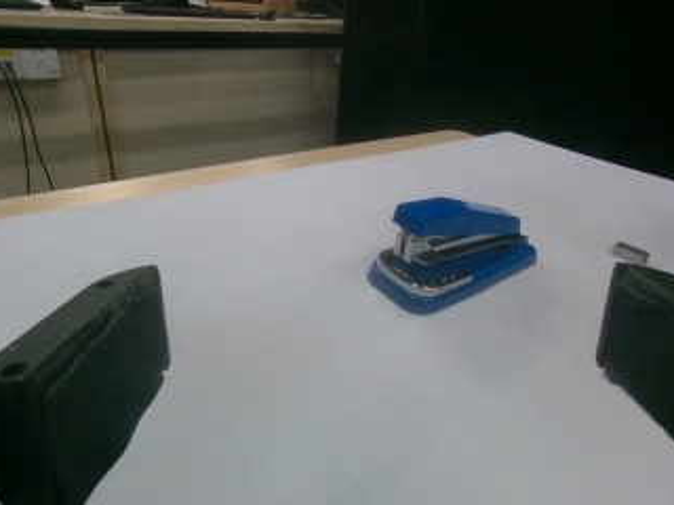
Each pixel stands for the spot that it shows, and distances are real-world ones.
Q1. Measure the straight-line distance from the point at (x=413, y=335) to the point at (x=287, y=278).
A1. 9 cm

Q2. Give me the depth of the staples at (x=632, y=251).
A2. 37 cm

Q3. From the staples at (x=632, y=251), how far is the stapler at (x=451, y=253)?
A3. 17 cm

